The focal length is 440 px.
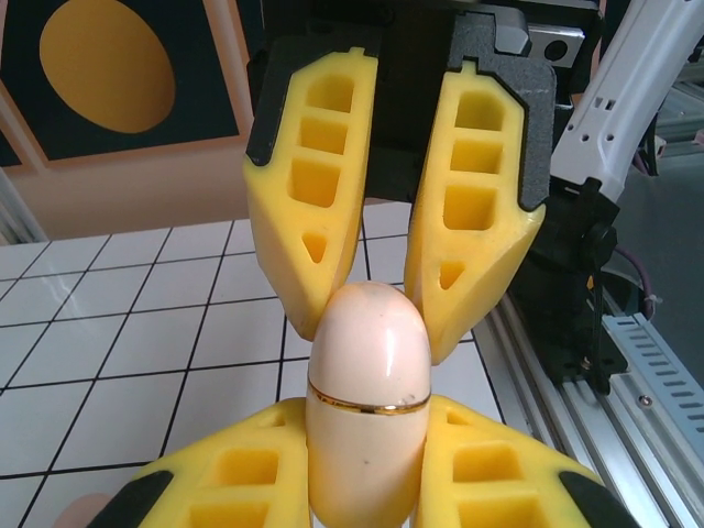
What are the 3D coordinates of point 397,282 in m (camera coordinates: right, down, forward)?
(0.058, 0.019, 0.527)

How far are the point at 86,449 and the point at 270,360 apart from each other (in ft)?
0.597

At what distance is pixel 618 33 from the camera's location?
13.93 inches

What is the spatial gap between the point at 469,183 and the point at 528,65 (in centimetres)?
3.6

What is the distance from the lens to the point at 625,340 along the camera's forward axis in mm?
423

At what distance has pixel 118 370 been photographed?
0.465 meters

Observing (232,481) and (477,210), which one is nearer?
(232,481)

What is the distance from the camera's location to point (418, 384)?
2.79 inches

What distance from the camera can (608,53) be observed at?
0.356 meters

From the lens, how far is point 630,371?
0.395 metres

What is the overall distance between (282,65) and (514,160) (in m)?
0.058

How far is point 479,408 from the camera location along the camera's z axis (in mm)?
382

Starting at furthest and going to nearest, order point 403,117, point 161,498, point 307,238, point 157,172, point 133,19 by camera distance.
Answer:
1. point 157,172
2. point 133,19
3. point 403,117
4. point 307,238
5. point 161,498

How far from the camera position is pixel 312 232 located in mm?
89

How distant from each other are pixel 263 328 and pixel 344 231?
16.51 inches

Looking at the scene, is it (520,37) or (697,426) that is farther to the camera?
(697,426)

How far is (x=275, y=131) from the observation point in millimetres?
97

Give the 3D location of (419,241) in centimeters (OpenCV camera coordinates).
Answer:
(1.5, -0.5, 9.3)

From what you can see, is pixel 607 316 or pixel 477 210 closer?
pixel 477 210

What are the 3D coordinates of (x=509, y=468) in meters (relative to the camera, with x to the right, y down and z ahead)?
(0.025, 0.032, 0.068)

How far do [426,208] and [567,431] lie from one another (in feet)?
1.130

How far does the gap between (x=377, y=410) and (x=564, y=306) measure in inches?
16.56

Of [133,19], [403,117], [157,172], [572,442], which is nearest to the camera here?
[403,117]
